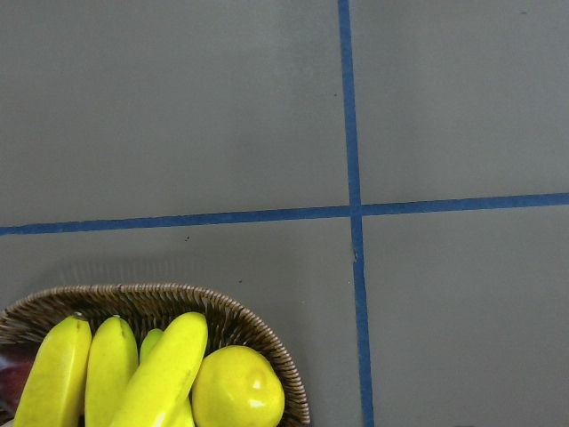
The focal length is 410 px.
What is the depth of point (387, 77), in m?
0.38
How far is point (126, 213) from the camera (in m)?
0.40
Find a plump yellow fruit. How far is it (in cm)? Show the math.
Location: (238, 387)
Opposite edges: (193, 386), (282, 386)
Size in the image = 282 - 193 = 89 px
True size ≈ 6.9 cm
Depth = focal length × true size / size in the image = 410 × 6.9 / 89 = 31.8 cm
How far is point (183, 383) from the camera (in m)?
0.30
